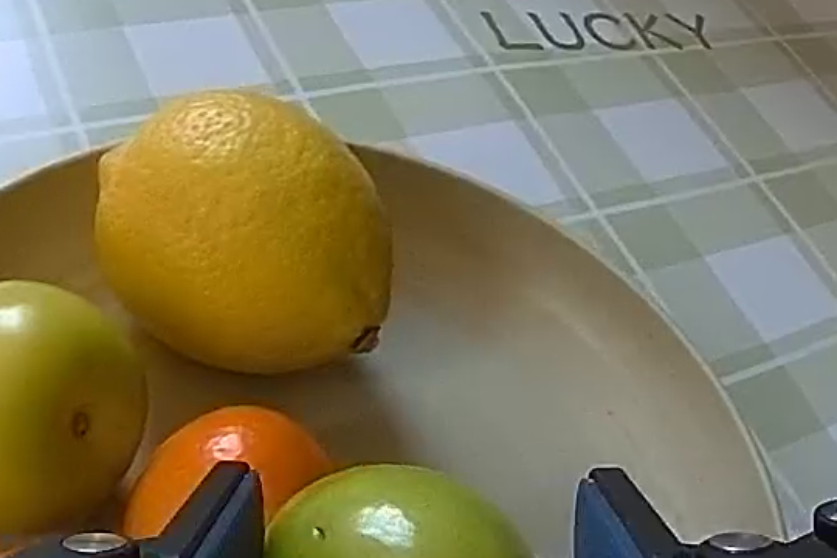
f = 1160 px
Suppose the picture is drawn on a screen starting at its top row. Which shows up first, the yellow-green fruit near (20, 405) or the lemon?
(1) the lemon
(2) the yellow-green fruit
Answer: 1
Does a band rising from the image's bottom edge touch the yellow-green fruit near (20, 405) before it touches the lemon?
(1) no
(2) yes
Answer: 2
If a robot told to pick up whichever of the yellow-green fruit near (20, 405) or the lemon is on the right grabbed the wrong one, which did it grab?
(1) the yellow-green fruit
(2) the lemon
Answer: 1
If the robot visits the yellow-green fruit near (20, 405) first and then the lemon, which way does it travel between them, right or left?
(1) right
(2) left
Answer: 1
